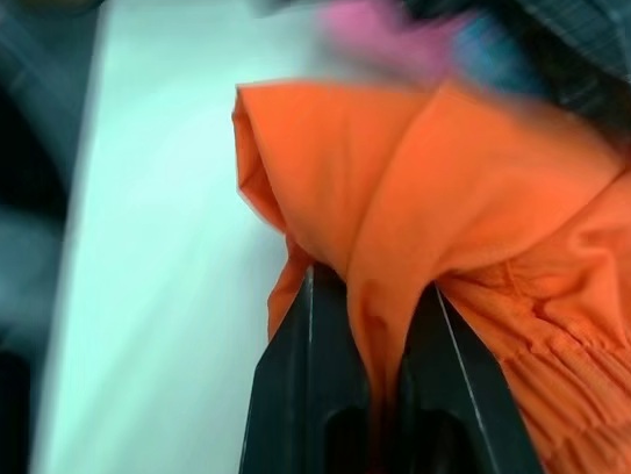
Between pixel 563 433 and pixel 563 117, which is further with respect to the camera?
pixel 563 117

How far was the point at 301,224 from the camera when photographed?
8.2 centimetres

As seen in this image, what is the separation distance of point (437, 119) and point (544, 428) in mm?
57

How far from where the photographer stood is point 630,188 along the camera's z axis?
102 millimetres

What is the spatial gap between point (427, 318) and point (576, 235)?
48 mm

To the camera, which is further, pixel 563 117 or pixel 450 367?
pixel 563 117

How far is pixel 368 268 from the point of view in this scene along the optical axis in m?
0.069

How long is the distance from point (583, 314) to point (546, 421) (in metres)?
0.027

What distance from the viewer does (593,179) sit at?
0.096 m

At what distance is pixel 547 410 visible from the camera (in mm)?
78

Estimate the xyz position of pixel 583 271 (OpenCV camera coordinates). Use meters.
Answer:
(0.056, 0.007, 0.095)

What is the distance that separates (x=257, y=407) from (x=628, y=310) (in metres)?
0.084

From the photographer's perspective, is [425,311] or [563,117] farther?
[563,117]

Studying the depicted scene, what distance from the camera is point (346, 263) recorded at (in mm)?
73

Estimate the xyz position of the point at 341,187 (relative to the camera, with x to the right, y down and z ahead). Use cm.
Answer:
(0.5, -0.9, 8.2)

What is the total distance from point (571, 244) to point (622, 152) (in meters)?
0.030

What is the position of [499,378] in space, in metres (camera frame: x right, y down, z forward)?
(0.025, 0.019, 0.063)

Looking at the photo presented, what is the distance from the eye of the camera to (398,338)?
0.066 metres

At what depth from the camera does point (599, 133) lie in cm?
10.3

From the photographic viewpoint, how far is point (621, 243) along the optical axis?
10.0 centimetres
